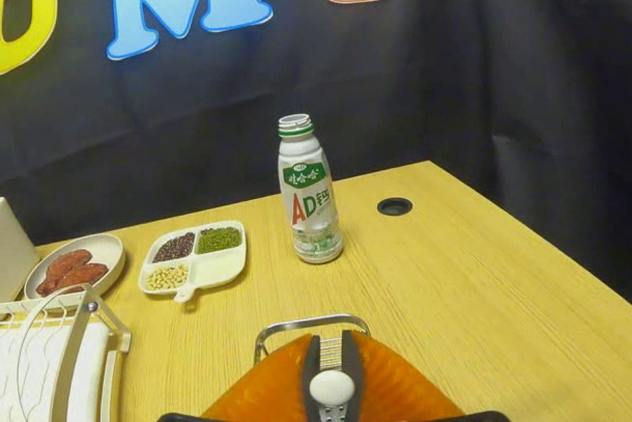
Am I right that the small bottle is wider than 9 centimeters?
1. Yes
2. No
2
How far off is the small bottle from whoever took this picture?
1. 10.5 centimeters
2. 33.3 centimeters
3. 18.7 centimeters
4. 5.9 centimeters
2
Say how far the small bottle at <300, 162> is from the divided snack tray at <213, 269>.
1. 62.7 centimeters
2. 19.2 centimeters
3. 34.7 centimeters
2
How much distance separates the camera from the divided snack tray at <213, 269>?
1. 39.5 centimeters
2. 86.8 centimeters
1
